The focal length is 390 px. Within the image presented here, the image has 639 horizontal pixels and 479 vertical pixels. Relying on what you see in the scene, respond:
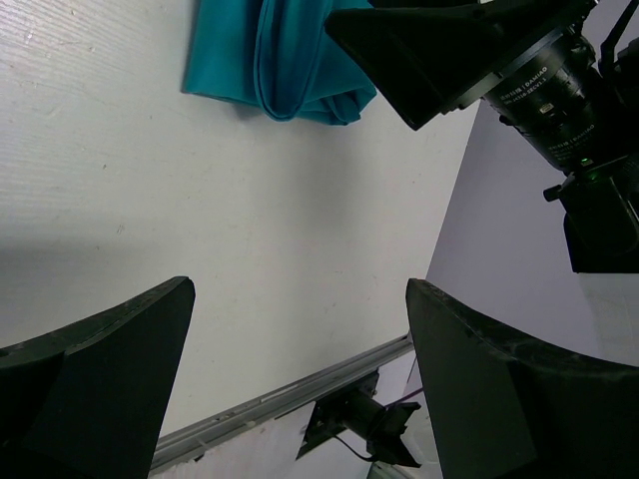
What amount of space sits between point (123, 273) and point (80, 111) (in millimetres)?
115

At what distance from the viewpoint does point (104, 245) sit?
0.880 ft

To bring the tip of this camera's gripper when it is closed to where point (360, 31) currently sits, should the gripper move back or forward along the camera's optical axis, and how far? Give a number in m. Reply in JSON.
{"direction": "forward", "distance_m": 0.063}

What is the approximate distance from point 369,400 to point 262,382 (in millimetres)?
259

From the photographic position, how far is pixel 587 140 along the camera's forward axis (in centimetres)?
25.8

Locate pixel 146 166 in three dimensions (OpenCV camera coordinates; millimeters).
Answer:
(-116, -54, 274)

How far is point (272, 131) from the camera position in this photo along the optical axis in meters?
0.356

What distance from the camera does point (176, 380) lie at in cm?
35.8

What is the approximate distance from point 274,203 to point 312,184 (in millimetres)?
59

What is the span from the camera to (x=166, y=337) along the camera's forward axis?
12.5 centimetres

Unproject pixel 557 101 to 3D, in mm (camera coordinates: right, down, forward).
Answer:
(153, -88, 241)

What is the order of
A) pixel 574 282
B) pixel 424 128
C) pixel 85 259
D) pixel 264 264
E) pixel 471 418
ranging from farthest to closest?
1. pixel 574 282
2. pixel 424 128
3. pixel 264 264
4. pixel 85 259
5. pixel 471 418

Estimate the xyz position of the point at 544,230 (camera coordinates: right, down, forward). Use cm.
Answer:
(44.5, -2.5, 74.3)

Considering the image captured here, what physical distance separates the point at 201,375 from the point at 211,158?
0.211 metres

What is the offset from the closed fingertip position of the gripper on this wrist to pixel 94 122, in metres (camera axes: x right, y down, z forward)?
(-0.129, -0.092, 0.090)

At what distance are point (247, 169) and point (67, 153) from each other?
0.477ft

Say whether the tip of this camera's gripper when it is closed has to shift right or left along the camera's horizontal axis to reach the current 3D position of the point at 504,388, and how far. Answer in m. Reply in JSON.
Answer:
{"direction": "right", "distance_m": 0.042}

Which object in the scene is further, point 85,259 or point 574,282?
point 574,282

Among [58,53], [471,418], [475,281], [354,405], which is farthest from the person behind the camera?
[475,281]

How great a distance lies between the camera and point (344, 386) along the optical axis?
25.19 inches

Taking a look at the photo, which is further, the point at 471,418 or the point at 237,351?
the point at 237,351

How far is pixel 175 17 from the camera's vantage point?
0.257 meters

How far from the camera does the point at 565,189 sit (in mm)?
263

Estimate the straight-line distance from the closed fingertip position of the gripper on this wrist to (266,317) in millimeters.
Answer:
296

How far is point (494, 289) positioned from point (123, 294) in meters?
0.722

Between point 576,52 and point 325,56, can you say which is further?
point 325,56

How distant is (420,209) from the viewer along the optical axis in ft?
2.213
